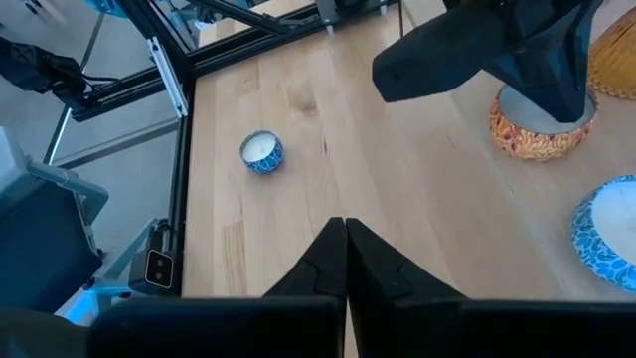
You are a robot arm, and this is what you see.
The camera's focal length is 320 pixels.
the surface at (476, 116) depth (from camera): 435mm
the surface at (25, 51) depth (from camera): 583mm
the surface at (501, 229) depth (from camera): 353mm
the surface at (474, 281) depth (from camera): 333mm
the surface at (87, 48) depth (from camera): 2849mm
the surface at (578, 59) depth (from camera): 184mm
